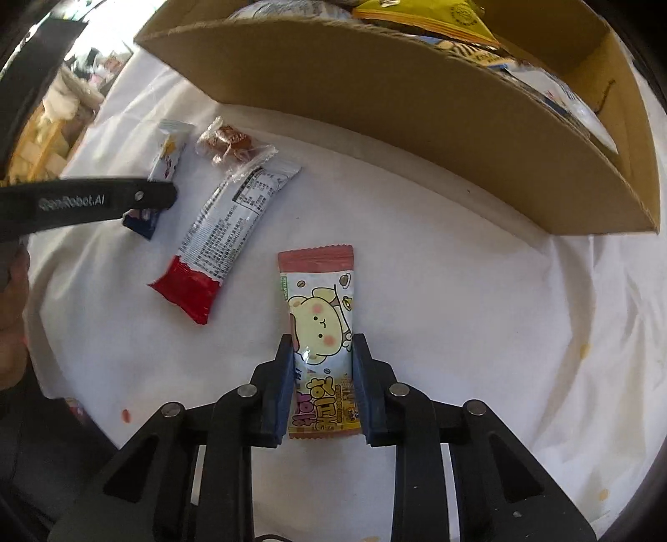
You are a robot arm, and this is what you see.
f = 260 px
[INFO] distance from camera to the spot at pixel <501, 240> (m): 0.113
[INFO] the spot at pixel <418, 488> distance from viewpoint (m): 0.040
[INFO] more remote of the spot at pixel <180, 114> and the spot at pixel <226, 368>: spot at pixel <180, 114>
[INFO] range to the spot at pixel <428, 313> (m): 0.114
